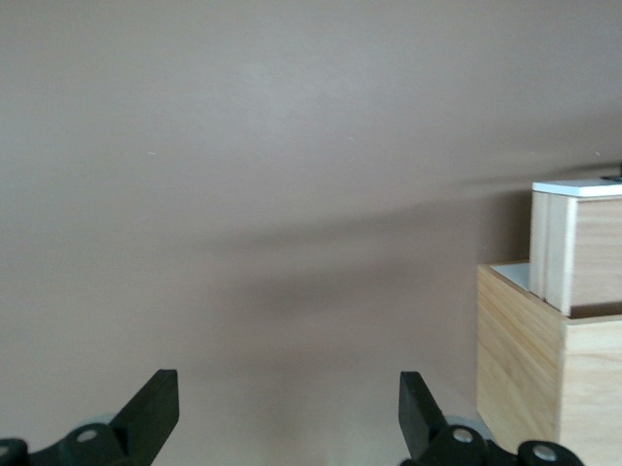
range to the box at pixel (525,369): 45 cm
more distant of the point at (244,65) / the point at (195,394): The point at (195,394)
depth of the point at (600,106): 51 cm
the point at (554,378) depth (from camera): 40 cm
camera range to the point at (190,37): 48 cm
